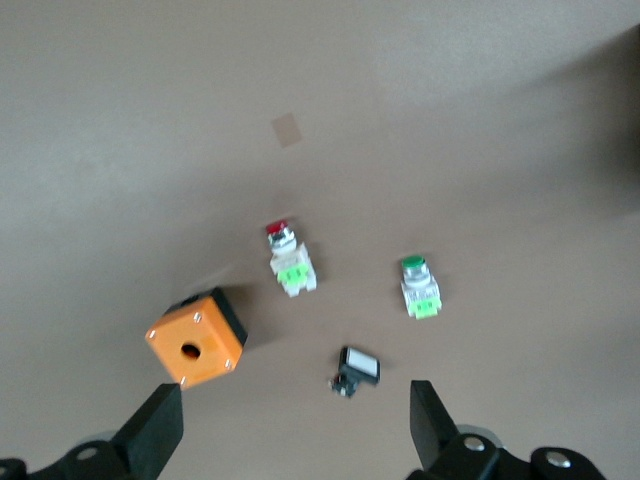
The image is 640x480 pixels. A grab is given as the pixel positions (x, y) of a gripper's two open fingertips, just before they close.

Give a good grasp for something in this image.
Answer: [[332, 364], [386, 360]]

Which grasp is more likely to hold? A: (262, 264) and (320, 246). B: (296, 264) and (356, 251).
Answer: A

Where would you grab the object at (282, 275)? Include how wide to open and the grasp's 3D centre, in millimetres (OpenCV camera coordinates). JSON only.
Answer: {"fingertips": [[267, 264], [314, 246]], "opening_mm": 58, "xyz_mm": [-36, 12, 432]}

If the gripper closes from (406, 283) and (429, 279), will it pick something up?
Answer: No

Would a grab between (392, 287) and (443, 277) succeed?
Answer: Yes

